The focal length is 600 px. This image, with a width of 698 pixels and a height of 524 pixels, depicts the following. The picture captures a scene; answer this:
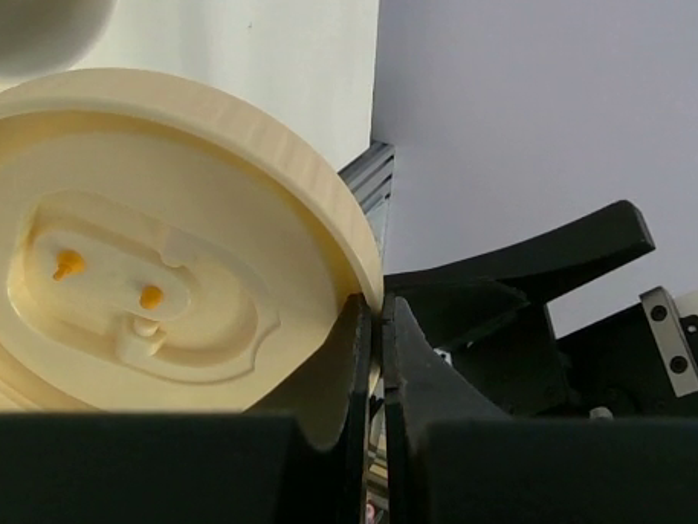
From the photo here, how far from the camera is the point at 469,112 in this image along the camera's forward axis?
73.1 cm

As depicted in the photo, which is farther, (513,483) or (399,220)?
(399,220)

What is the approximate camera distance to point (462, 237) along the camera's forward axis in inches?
32.76

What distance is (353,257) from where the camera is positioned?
0.423 ft

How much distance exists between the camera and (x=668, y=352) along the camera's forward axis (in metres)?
0.200

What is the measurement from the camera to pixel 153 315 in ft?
0.523

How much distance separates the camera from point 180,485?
3.3 cm

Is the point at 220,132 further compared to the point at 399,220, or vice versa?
the point at 399,220

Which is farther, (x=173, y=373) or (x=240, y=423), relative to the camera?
(x=173, y=373)

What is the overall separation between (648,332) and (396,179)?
640 millimetres

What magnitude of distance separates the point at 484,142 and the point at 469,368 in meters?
0.546

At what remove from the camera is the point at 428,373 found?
0.093m

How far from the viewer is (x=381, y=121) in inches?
31.26

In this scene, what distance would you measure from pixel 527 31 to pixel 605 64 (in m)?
0.095

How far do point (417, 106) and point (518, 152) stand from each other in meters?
0.142

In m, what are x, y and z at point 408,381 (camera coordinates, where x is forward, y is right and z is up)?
(0.089, 0.009, -0.018)

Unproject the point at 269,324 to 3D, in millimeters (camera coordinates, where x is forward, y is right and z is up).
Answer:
(157, -20, -16)

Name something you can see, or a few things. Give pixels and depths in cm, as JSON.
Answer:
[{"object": "cream lid", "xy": [113, 240], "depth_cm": 14.8}]
